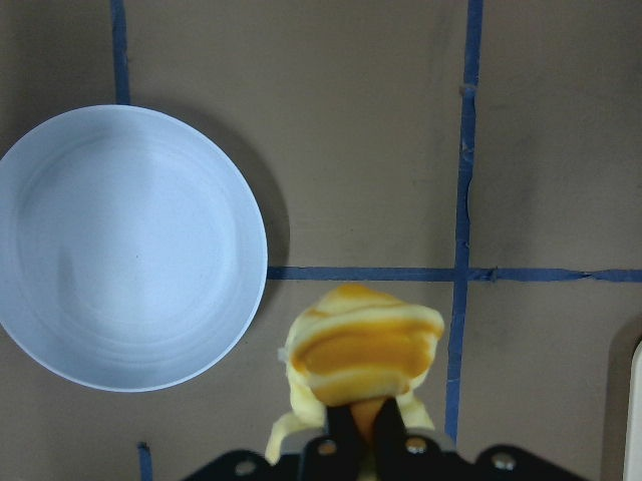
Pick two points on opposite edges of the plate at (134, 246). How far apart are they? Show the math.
Physical size ≈ 20.3 cm
Edges: (133, 106), (133, 391)
Apparent size = 391 − 106 = 285 px
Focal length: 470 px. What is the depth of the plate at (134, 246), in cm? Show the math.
Depth = focal length × physical size / apparent size = 470 × 20.3 / 285 = 33.5 cm
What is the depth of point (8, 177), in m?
0.32
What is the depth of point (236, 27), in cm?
32.0
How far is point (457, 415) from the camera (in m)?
0.37
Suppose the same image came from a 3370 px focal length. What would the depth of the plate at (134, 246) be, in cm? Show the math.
Depth = focal length × physical size / apparent size = 3370 × 20.3 / 285 = 240.0 cm
